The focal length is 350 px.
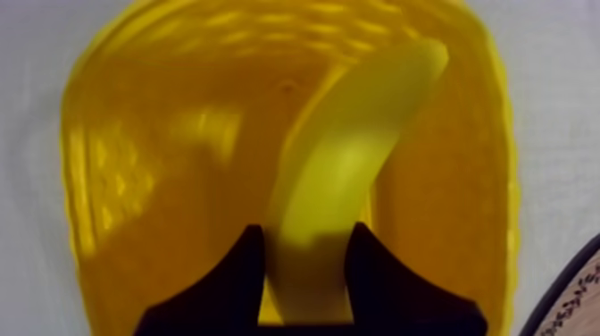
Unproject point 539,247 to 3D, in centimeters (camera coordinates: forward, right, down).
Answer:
(23.1, 19.9, 6.4)

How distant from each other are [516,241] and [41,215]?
1.330ft

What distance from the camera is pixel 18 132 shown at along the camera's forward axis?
9.65 inches

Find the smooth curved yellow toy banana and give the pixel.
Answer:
[348,161]

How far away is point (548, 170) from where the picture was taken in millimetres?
232

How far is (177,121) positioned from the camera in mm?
226

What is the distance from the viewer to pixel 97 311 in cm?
23.6

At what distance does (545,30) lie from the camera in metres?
0.232

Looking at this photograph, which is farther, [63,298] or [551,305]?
[63,298]

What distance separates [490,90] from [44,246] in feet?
1.316

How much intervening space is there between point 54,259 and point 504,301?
0.389m

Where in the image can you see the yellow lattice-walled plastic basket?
(125, 188)

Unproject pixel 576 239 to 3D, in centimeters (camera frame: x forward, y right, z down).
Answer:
(22.9, 24.5, 6.1)

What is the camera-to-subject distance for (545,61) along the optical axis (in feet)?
0.761

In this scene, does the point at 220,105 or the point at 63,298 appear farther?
the point at 63,298

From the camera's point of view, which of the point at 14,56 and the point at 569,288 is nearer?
the point at 569,288

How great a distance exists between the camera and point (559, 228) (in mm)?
230

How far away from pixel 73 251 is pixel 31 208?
6.5cm

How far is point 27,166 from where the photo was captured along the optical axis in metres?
0.245
